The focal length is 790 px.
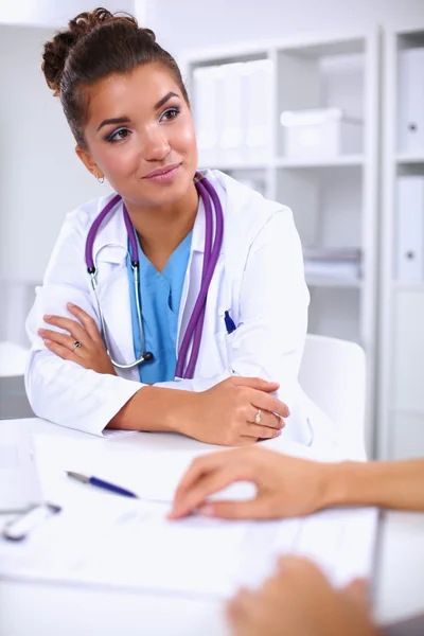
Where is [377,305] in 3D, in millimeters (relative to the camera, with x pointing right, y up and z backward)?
(544, 40, -2586)

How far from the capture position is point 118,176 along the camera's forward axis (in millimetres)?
1271

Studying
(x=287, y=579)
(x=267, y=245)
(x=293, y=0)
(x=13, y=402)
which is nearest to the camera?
(x=287, y=579)

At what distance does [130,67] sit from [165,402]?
21.0 inches

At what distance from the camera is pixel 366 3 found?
287 cm

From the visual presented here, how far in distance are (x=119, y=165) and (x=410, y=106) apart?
57.9 inches

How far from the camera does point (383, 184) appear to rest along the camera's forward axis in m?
2.52

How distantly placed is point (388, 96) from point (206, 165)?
2.29ft

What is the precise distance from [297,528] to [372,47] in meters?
2.14

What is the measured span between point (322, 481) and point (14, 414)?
886mm

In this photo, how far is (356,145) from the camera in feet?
8.73

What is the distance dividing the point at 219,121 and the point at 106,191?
1.03 metres

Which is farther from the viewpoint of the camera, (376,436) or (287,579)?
(376,436)

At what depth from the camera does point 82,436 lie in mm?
1022

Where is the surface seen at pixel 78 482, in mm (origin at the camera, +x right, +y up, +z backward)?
(-128, -158, -758)

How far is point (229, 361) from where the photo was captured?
4.11 ft

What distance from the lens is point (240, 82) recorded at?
266 cm

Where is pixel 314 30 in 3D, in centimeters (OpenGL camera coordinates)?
(39, 110, -302)

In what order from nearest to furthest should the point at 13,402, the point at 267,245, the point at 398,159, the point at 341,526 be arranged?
the point at 341,526 < the point at 267,245 < the point at 13,402 < the point at 398,159

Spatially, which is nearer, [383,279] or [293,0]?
[383,279]

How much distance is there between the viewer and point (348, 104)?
9.30 feet

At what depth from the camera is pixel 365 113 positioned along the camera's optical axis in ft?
8.25

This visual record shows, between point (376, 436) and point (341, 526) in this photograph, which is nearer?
point (341, 526)
